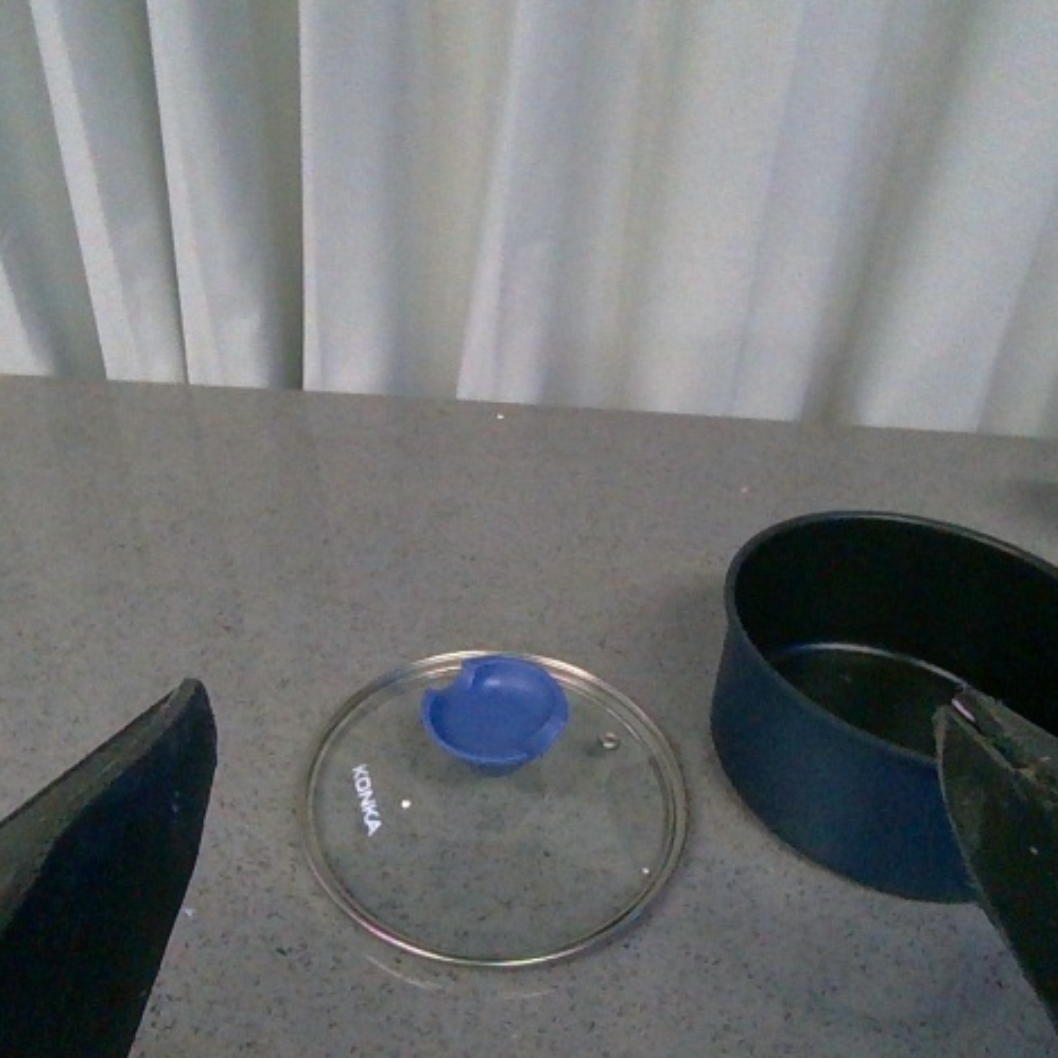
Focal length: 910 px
How wide do my fingers need to spread to hold the lid knob? ~2.2 in
What's the range from the camera to the lid knob? ~14.8 in
